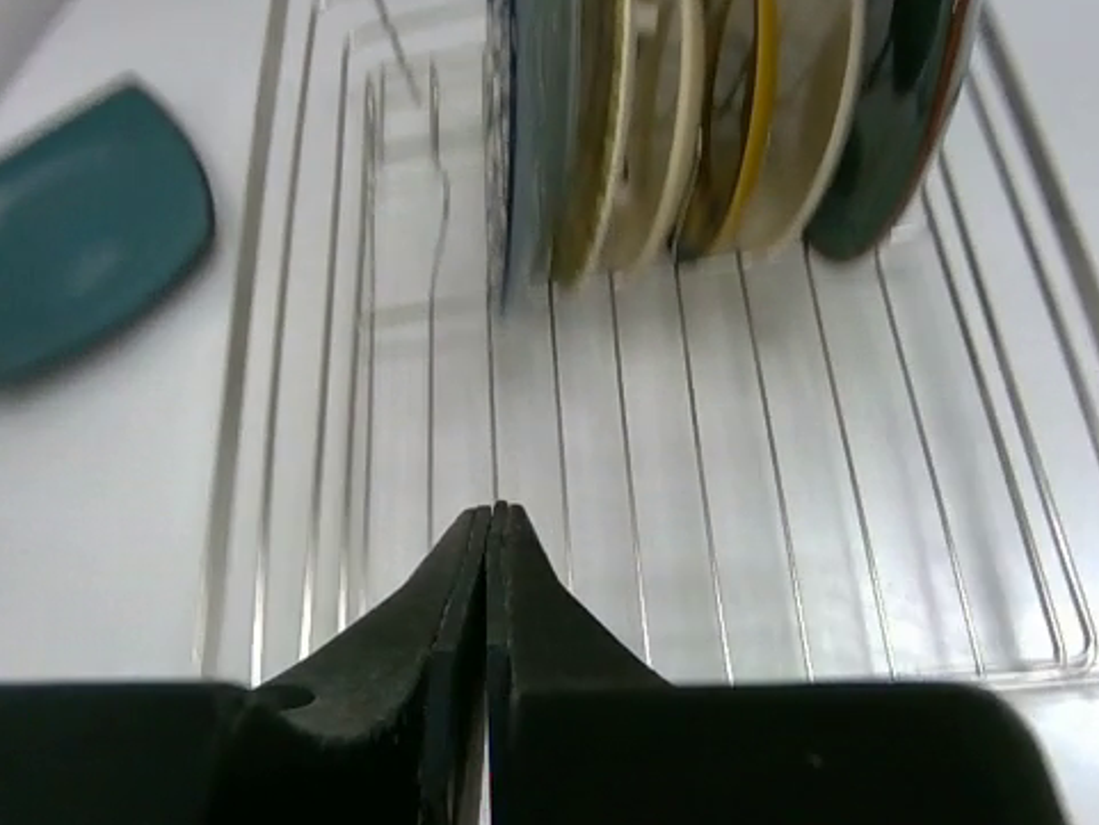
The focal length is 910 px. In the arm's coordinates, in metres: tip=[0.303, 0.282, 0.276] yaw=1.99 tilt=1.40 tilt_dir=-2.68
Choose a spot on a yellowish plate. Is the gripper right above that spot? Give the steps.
Yellowish plate: pixel (812, 65)
Where the gripper would land: (664, 762)
Gap right in the picture ≈ 0.086 m
Gap up in the picture ≈ 0.210 m
Picture right, in the arm's axes = (cos(yaw), sin(yaw)) = (cos(1.99), sin(1.99)) = (-0.407, 0.913)
Picture up, in the arm's axes = (-sin(yaw), cos(yaw)) = (-0.913, -0.407)
Move = gap right × picture right + gap up × picture up = 0.086 × (-0.407, 0.913) + 0.210 × (-0.913, -0.407) = (-0.227, -0.007) m
Goal = tip + move = (0.303, 0.282) + (-0.227, -0.007) = (0.076, 0.275) m
Distance to move = √((-0.227)² + (-0.007)²) = 0.227 m
Lined up (within 0.02 m)? 0.227 ≥ 0.02, so no
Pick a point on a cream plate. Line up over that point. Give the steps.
Cream plate: pixel (640, 65)
Where the gripper would land: (664, 762)
Gap right in the picture ≈ 0.027 m (measured in the arm's xy plane; from this camera angle, the point appears left of the landing spot)
Gap up in the picture ≈ 0.209 m
Picture right, in the arm's axes = (cos(yaw), sin(yaw)) = (cos(1.99), sin(1.99)) = (-0.407, 0.913)
Picture up, in the arm's axes = (-sin(yaw), cos(yaw)) = (-0.913, -0.407)
Move = gap right × picture right + gap up × picture up = 0.027 × (-0.407, 0.913) + 0.209 × (-0.913, -0.407) = (-0.202, -0.060) m
Goal = tip + move = (0.303, 0.282) + (-0.202, -0.060) = (0.101, 0.222) m
Distance to move = √((-0.202)² + (-0.060)²) = 0.211 m
Lined up before moving (within 0.02 m)? 0.211 ≥ 0.02, so no
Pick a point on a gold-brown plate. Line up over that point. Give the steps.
Gold-brown plate: pixel (725, 76)
Where the gripper would land: (664, 762)
Gap right in the picture ≈ 0.057 m
Gap up in the picture ≈ 0.218 m
Picture right, in the arm's axes = (cos(yaw), sin(yaw)) = (cos(1.99), sin(1.99)) = (-0.407, 0.913)
Picture up, in the arm's axes = (-sin(yaw), cos(yaw)) = (-0.913, -0.407)
Move = gap right × picture right + gap up × picture up = 0.057 × (-0.407, 0.913) + 0.218 × (-0.913, -0.407) = (-0.222, -0.037) m
Goal = tip + move = (0.303, 0.282) + (-0.222, -0.037) = (0.081, 0.245) m
Distance to move = √((-0.222)² + (-0.037)²) = 0.225 m
Lined up before moving (within 0.02 m)? 0.225 ≥ 0.02, so no
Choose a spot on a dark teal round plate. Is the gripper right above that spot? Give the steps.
Dark teal round plate: pixel (910, 44)
Where the gripper would land: (664, 762)
Gap right in the picture ≈ 0.114 m
Gap up in the picture ≈ 0.190 m
Picture right, in the arm's axes = (cos(yaw), sin(yaw)) = (cos(1.99), sin(1.99)) = (-0.407, 0.913)
Picture up, in the arm's axes = (-sin(yaw), cos(yaw)) = (-0.913, -0.407)
Move = gap right × picture right + gap up × picture up = 0.114 × (-0.407, 0.913) + 0.190 × (-0.913, -0.407) = (-0.220, 0.027) m
Goal = tip + move = (0.303, 0.282) + (-0.220, 0.027) = (0.083, 0.309) m
Distance to move = √((-0.220)² + 0.027²) = 0.222 m
Lined up (within 0.02 m)? 0.222 ≥ 0.02, so no
